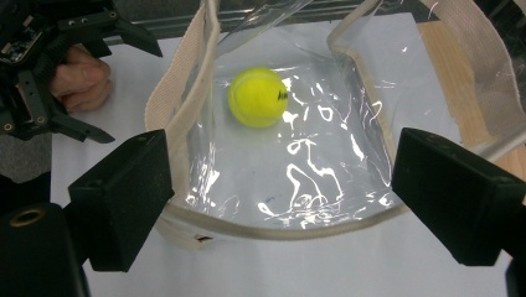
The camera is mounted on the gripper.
**Question:** Do you know how wide the tennis ball is? Answer in centimeters. Tell me briefly.
**Answer:** roughly 6.7cm

**Question:** Find the distance between the tennis ball and the camera. Answer in centimeters. Tell me briefly.
**Answer:** Roughly 28.6cm from the viewpoint.

